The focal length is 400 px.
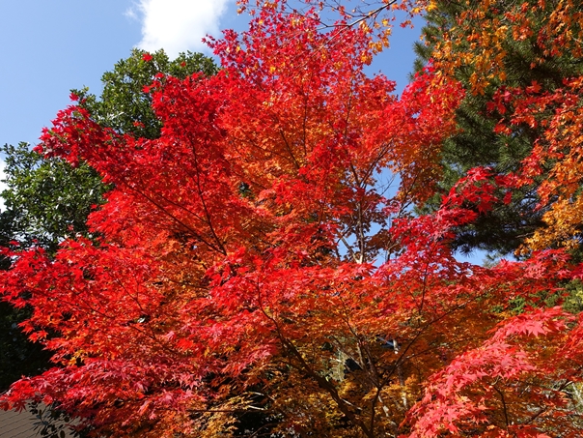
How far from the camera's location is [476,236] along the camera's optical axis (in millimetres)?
13727

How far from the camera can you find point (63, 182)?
1189cm

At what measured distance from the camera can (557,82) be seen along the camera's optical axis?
1033 cm

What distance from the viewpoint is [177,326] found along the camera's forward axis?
5309mm

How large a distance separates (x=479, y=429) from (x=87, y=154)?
17.2 ft

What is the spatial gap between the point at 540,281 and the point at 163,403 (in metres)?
4.41

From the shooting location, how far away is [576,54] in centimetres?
602

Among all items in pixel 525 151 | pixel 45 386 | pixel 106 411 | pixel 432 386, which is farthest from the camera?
pixel 525 151

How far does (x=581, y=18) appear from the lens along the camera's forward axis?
5276 mm

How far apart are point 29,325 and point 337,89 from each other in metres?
6.17

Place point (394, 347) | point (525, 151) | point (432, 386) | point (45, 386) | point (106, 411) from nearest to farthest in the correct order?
point (432, 386), point (45, 386), point (106, 411), point (394, 347), point (525, 151)

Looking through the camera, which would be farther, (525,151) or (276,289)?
(525,151)

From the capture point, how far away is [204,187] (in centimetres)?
488

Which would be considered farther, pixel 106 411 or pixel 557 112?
pixel 557 112

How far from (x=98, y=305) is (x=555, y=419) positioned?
496cm

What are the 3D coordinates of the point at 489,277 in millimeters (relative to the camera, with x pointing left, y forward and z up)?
(-2119, 4169, -629)

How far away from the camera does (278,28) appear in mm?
7213

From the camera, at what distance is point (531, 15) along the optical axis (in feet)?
32.0

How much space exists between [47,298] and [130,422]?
2.08 metres

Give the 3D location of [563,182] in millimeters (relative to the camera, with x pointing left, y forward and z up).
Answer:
(-5126, 7324, 692)

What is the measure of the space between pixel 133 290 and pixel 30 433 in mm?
6445

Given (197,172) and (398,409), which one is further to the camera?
(398,409)

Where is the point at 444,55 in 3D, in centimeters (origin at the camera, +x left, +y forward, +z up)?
(-205, 525, 219)
